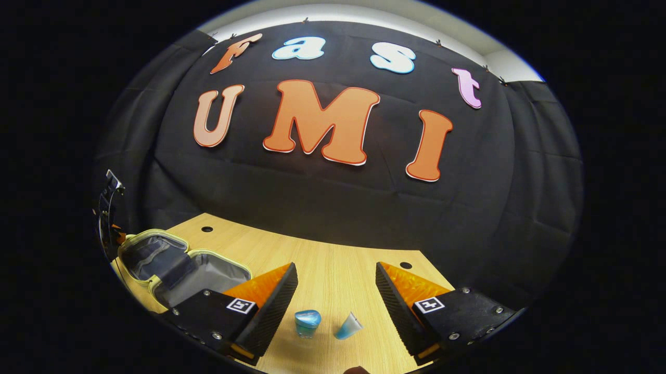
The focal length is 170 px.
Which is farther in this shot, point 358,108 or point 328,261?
point 328,261

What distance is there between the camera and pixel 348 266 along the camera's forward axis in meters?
0.54

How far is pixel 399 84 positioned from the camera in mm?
465

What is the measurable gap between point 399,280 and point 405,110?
1.943 feet

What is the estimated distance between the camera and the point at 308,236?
25.74 inches

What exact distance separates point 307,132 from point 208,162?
18.18 inches

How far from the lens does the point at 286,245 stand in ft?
1.94

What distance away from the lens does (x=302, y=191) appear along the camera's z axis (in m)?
0.59

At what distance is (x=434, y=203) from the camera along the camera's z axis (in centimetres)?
58.8

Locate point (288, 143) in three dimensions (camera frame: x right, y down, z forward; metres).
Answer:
(-0.161, -0.188, 0.532)

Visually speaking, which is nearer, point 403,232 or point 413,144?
point 413,144

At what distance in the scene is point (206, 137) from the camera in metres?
0.53

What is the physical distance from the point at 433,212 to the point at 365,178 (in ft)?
1.09

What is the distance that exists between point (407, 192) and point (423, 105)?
384 millimetres

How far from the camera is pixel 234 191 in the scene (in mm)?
596

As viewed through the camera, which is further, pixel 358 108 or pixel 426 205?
pixel 426 205

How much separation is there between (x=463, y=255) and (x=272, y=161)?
1.07m

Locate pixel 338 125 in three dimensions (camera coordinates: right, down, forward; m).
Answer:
(0.009, -0.247, 0.507)

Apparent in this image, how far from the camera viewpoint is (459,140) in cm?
51.2

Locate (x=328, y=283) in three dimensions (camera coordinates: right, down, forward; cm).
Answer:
(-2.4, 30.8, 43.5)
